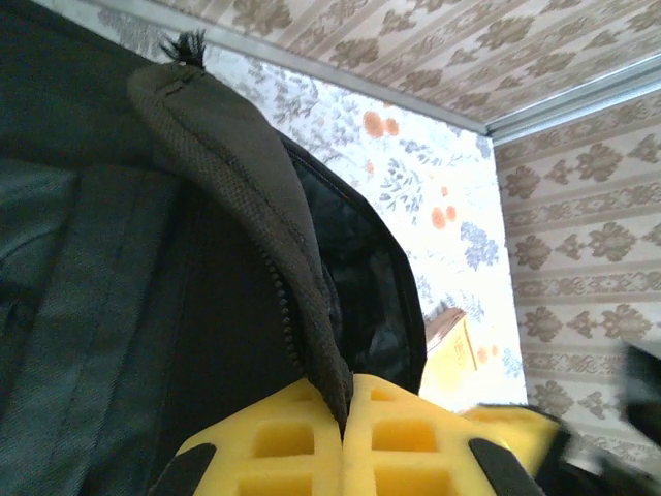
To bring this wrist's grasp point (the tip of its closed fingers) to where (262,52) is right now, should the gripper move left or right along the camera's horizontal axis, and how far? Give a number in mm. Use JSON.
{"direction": "left", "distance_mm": 86}

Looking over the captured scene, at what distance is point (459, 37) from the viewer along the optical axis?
51.9cm

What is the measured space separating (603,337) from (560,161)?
326mm

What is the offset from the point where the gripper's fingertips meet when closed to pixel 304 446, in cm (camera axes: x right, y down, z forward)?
(-0.7, 0.2, -2.1)

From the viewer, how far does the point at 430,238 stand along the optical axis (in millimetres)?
614

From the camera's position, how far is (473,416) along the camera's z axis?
0.228 meters

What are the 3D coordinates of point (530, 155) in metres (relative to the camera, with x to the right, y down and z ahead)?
(0.388, -0.184, 0.791)

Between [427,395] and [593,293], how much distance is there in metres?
0.400

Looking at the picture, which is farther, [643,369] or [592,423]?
[592,423]

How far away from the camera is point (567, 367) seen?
741mm

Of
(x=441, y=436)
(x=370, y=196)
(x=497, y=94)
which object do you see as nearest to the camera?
(x=441, y=436)

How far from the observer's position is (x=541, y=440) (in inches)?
8.37

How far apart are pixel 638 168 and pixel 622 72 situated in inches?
6.24

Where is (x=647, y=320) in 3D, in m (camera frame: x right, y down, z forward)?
(0.511, 0.118, 0.650)

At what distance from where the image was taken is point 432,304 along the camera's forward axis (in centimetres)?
59.5

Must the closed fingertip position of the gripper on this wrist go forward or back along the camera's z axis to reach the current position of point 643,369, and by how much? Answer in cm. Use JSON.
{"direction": "forward", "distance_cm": 8.9}

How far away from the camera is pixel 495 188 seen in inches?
30.40

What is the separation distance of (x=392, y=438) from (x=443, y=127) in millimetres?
680

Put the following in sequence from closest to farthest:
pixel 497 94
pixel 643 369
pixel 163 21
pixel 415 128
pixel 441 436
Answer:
1. pixel 441 436
2. pixel 643 369
3. pixel 163 21
4. pixel 415 128
5. pixel 497 94

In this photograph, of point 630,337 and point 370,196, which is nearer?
point 370,196

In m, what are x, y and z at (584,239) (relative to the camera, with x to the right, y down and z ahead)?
(0.451, -0.017, 0.719)

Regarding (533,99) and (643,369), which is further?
(533,99)

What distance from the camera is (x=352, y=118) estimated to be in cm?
54.0

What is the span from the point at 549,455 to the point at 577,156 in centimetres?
67.0

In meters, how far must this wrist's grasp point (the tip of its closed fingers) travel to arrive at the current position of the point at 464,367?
0.549

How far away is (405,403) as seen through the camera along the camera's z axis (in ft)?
0.248

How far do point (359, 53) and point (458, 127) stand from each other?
26.8 centimetres
